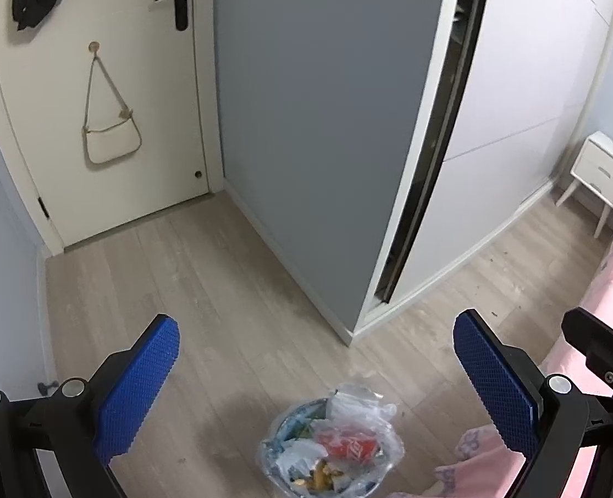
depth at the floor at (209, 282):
49.2 in
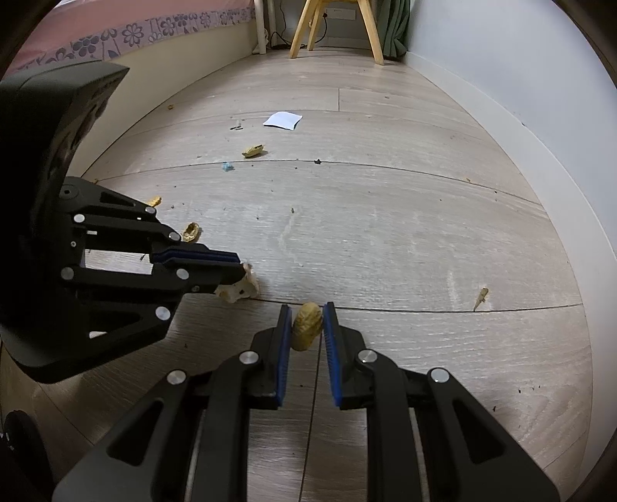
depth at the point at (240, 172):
10.2 in
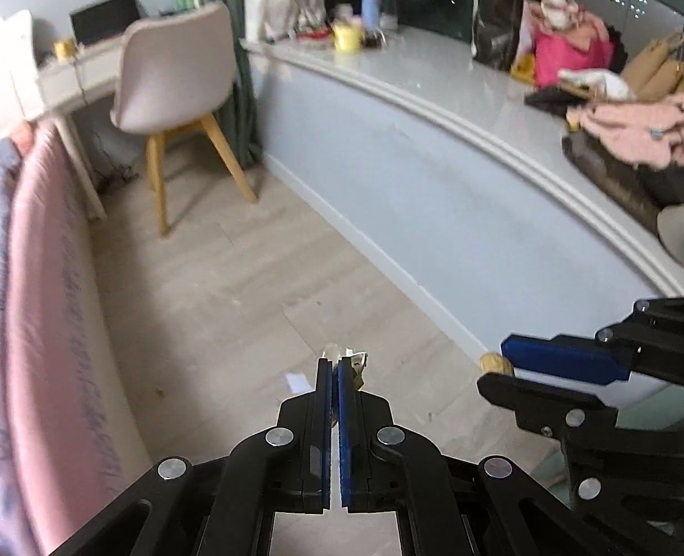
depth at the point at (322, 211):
48.7 in
